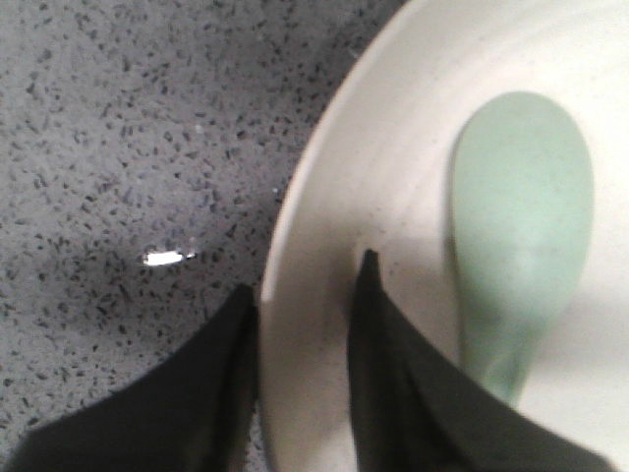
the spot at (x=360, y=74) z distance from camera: 10 cm
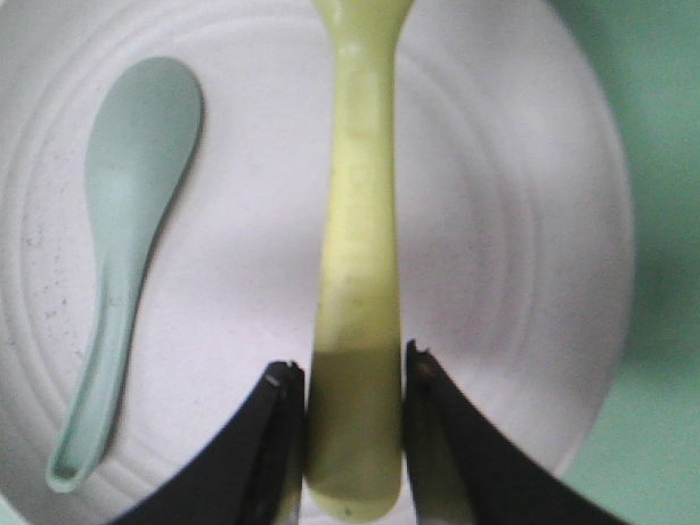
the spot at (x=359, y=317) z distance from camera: 11 cm
